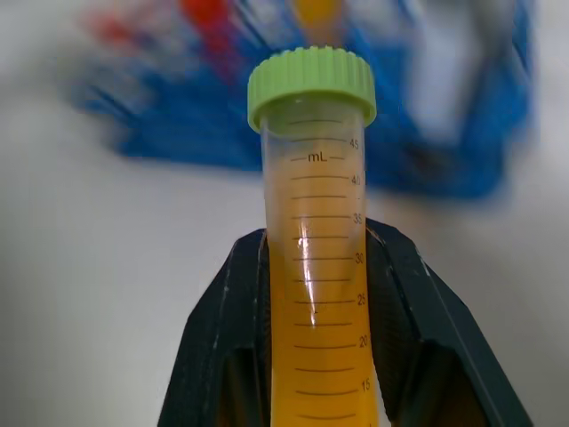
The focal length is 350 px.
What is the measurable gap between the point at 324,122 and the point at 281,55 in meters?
0.02

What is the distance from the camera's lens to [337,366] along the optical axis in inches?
3.19

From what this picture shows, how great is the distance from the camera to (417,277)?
70mm

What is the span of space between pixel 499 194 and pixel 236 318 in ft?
0.52

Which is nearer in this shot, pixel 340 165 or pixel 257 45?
pixel 340 165

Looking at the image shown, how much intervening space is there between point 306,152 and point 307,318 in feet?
0.13

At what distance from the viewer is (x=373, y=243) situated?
0.09 meters

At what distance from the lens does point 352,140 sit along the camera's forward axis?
3.56 inches

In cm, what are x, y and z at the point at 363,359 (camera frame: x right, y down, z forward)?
(2.0, 3.5, 8.3)

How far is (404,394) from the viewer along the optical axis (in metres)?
0.07

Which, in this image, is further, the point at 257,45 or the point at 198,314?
the point at 257,45

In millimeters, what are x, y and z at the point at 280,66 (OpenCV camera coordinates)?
(0, -36, 86)

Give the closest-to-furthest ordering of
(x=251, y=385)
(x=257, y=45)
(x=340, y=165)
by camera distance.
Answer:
(x=251, y=385)
(x=340, y=165)
(x=257, y=45)

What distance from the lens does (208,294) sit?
0.07 meters

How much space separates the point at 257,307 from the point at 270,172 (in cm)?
4.0

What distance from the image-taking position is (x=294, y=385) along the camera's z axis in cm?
8.3

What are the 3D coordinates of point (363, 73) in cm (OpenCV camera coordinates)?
(2.1, -3.6, 9.1)

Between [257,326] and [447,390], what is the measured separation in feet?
0.11

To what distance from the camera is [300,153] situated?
0.09m

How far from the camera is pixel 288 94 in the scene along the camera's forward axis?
8.6 cm

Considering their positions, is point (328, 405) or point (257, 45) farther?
point (257, 45)

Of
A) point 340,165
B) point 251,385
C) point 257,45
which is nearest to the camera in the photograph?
point 251,385

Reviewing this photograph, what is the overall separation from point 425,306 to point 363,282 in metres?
0.02
